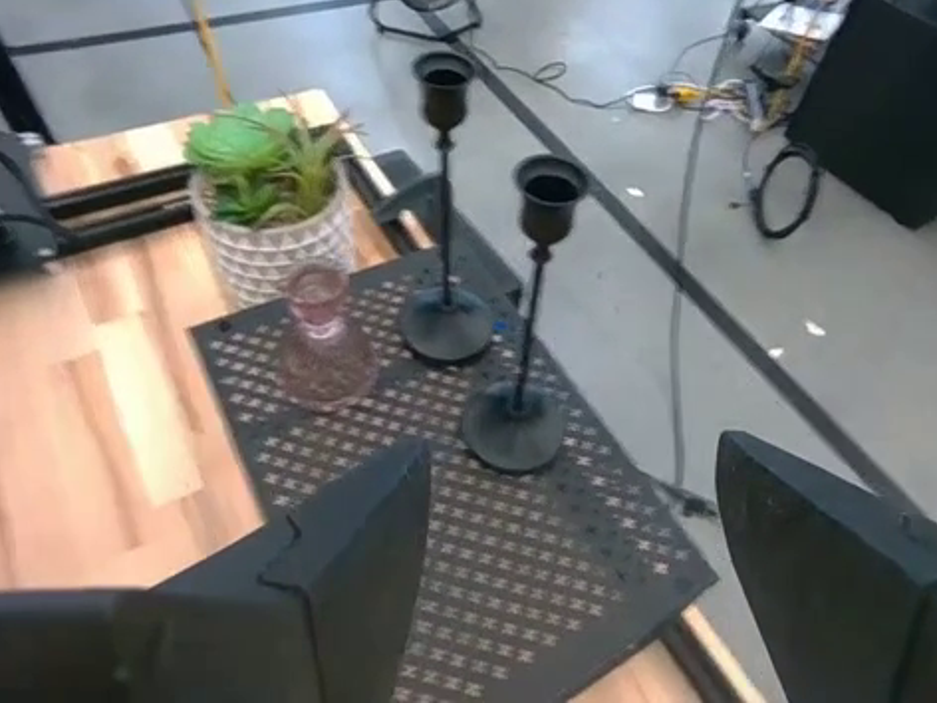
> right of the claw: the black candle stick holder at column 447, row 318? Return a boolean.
False
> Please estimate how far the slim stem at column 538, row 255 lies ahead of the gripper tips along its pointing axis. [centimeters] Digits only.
19.3
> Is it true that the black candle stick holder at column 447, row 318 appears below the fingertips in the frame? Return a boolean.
False
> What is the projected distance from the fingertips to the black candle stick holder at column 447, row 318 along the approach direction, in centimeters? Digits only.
34.2
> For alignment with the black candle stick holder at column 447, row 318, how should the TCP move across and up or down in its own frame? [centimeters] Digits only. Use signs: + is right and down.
-6.2, 8.5
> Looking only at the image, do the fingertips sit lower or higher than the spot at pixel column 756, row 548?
Higher
